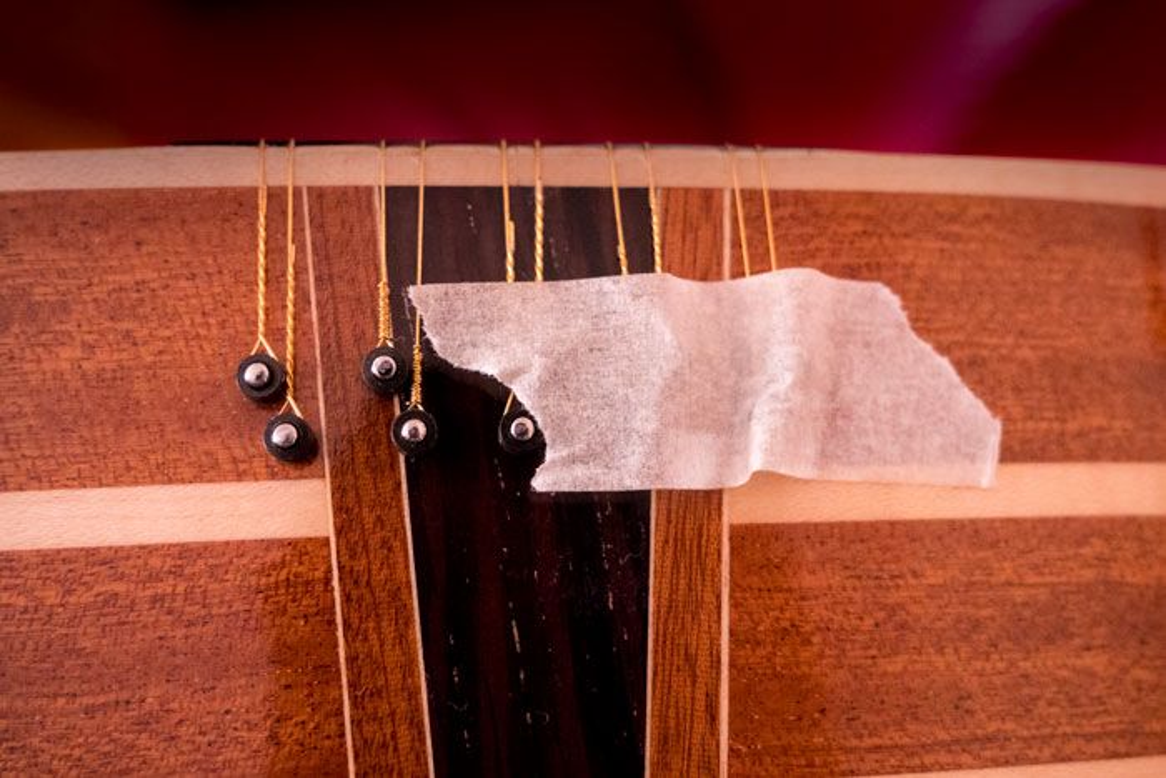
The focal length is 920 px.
1. Is the guitar string at pixel (290, 285) more distant from the camera than 8 cm? (yes/no)
Yes.
2. What is the true 3D distance from the guitar string at pixel (290, 285) to the torn paper tape at pixel (720, 379)?
Around 5.6 cm.
3. What's the camera depth reading for the torn paper tape at pixel (720, 379)?
Around 11.9 cm.
4. From where this photo was taken, how far away is the string loop at pixel (418, 280)?
Around 11.8 cm.
5. What's the depth to the spot at (1060, 575)?
Around 12.8 cm.
6. Does the gap between the lens and the spot at (390, 90) exceed 21 cm? (yes/no)
No.
7. Determine the distance from the string loop at pixel (418, 280) to the spot at (803, 212).
Around 5.4 cm.
8. the camera and the spot at (803, 212) less than 5 cm apart? (yes/no)
No.
